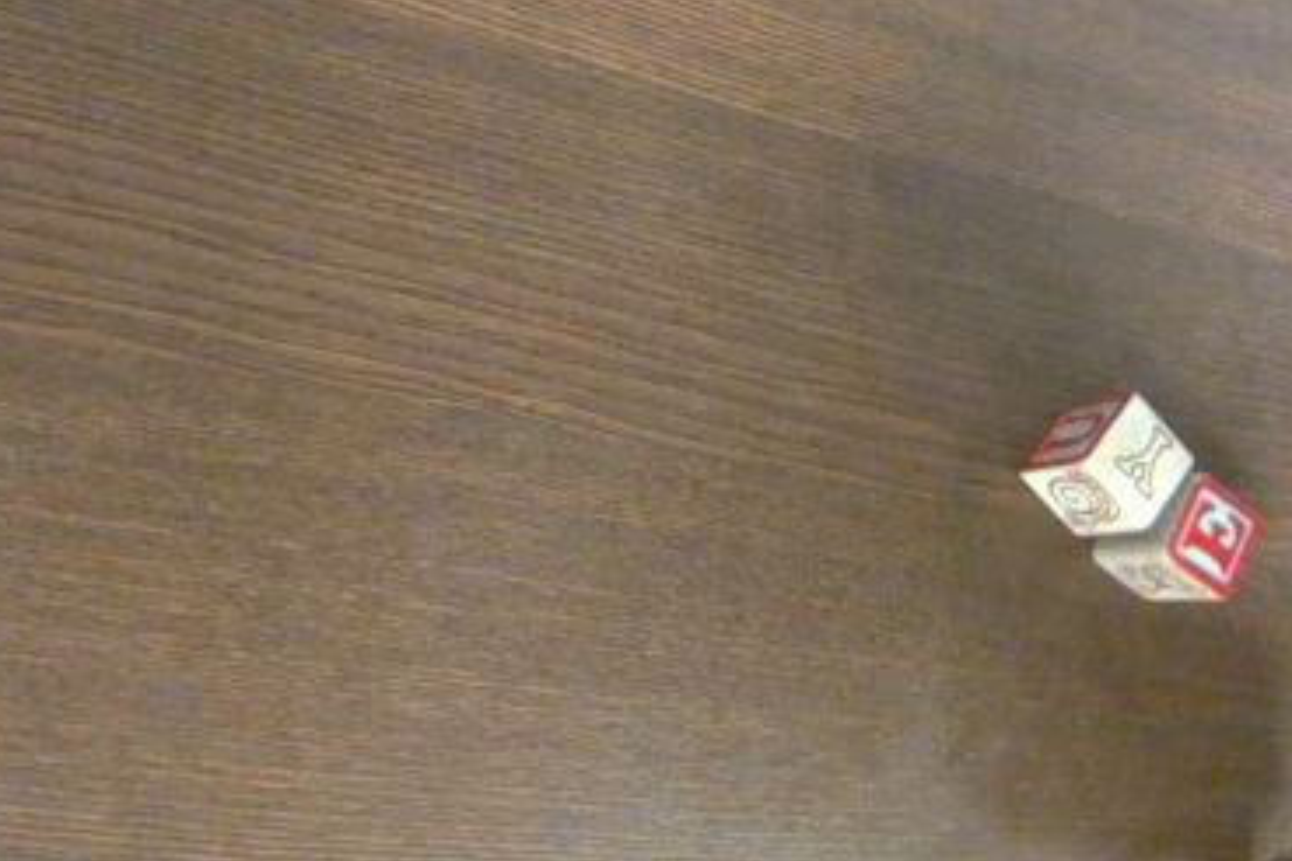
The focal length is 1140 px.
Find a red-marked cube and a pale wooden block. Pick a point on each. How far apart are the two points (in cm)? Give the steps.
Red-marked cube: at (1181, 565), depth ≈ 34.5 cm
Pale wooden block: at (1111, 460), depth ≈ 33.6 cm
Difference in the image plane ≈ 4.0 cm
Depth difference = 34.5 − 33.6 = 0.9 cm
Straight-line distance = √(difference in the image plane² + depth difference²) = √(4.0² + 0.9²) = 4.1 cm
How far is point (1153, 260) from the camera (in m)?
0.379
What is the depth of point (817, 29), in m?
0.343
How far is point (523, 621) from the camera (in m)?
0.315
